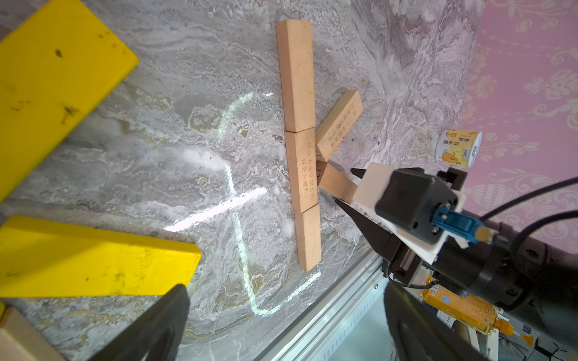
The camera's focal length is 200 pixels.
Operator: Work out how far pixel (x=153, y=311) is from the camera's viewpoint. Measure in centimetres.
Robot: 7.5 cm
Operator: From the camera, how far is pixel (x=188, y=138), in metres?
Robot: 0.132 m
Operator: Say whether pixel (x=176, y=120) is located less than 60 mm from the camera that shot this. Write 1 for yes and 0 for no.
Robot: 0
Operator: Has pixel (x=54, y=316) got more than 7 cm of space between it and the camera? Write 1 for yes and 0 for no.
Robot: 1
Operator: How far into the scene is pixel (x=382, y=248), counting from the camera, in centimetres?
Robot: 18.6 cm
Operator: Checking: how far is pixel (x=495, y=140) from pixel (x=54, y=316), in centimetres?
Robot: 81.4 cm
